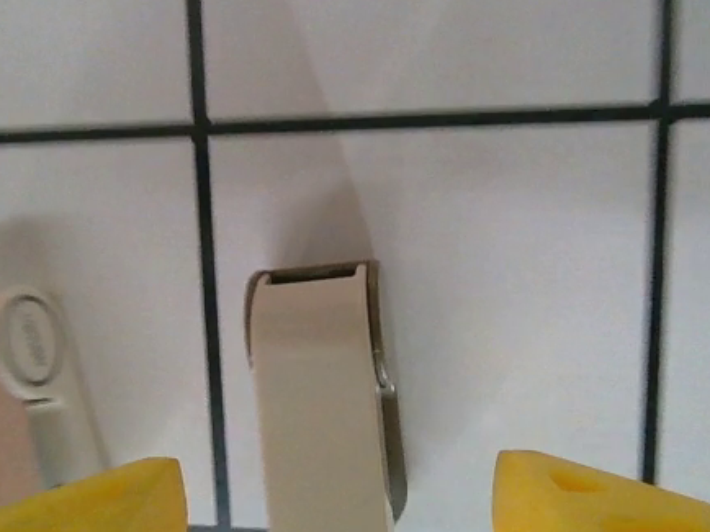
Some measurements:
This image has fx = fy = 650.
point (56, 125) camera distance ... 14.9 centimetres
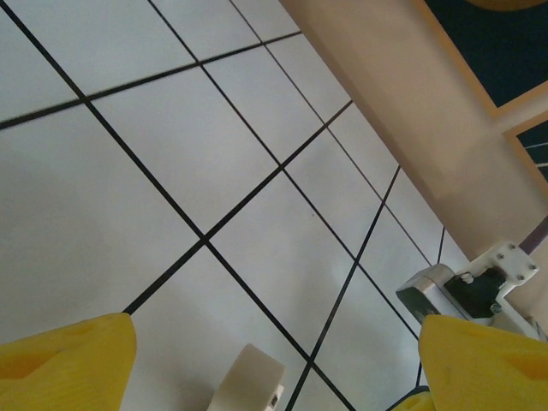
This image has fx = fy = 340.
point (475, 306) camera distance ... 17.5 centimetres
